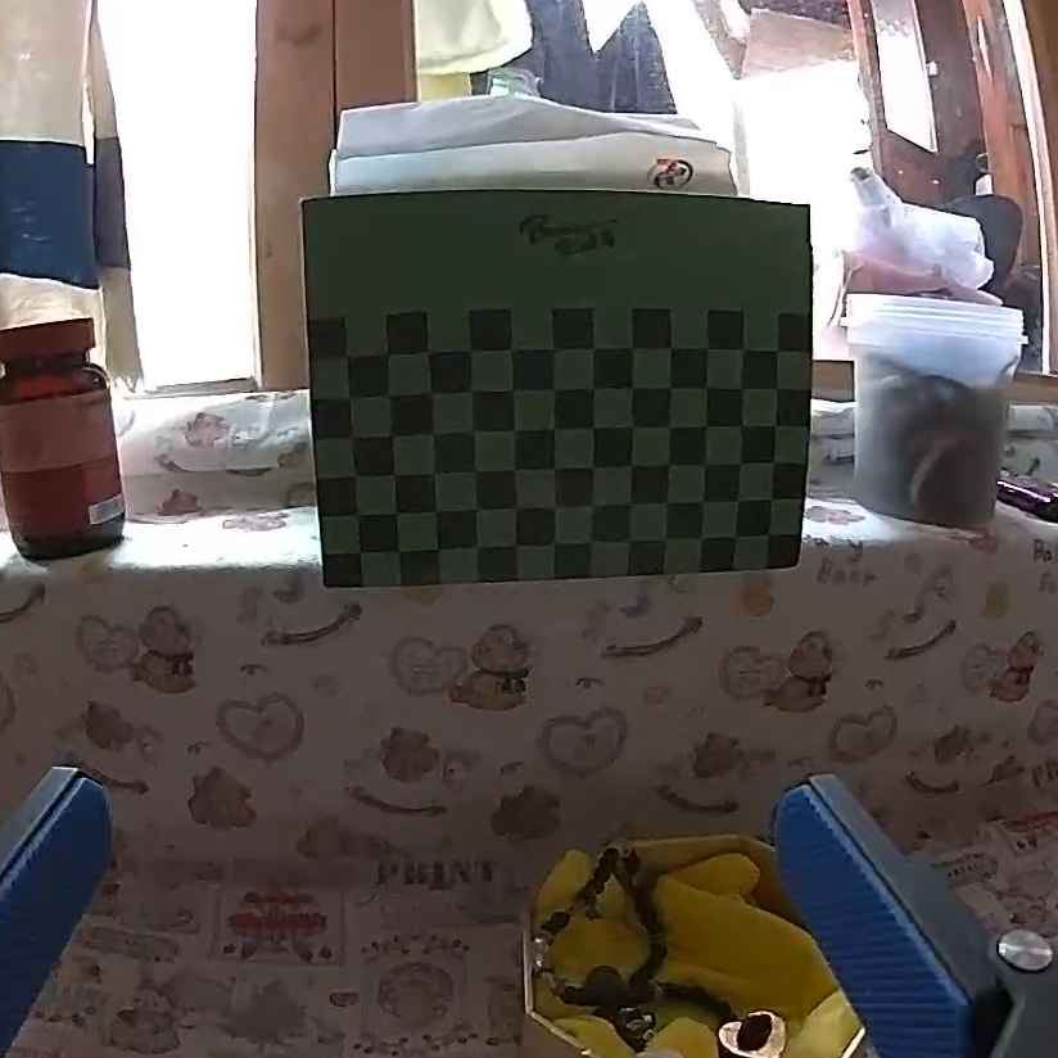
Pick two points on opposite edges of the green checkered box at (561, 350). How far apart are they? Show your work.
Physical span ≈ 13.1 cm
Edges: (555, 192), (570, 578)
Span in the image = sqrt((570 - 555)^2 + (578 - 192)^2) = 386 px
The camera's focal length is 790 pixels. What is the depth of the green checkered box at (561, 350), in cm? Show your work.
Depth = focal length * physical span / span in the image = 790 * 13.1 / 386 = 26.8 cm
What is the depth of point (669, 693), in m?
0.310
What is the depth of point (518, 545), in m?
0.269
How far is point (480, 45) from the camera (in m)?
0.588
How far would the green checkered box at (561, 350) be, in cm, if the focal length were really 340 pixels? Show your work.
Depth = focal length * physical span / span in the image = 340 * 13.1 / 386 = 11.5 cm
